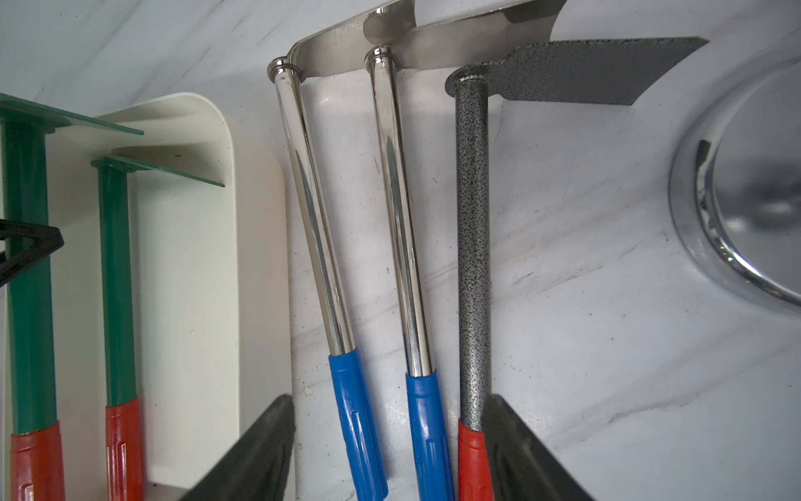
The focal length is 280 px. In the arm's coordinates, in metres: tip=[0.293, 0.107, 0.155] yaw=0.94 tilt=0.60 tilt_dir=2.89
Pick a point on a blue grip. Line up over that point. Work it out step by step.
Blue grip: pixel (357, 421)
Spot straight below the gripper: (432, 336)
Error right in the image: about -0.059 m
Error up in the image: about -0.064 m
Image right, in the arm's axes = (cos(yaw), sin(yaw)) = (cos(0.94), sin(0.94)) = (0.590, 0.808)
Image up, in the arm's axes = (-sin(yaw), cos(yaw)) = (-0.808, 0.590)
Move = error right * image right + error up * image up = -0.059 * (0.590, 0.808) + (-0.064) * (-0.808, 0.590) = (0.017, -0.085) m
Goal = tip + move = (0.293, 0.107) + (0.017, -0.085) = (0.310, 0.022) m
Length of the move = sqrt(0.017^2 + (-0.085)^2) = 0.087 m
Lined up before the move (within 0.02 m)? 0.087 >= 0.02, so no
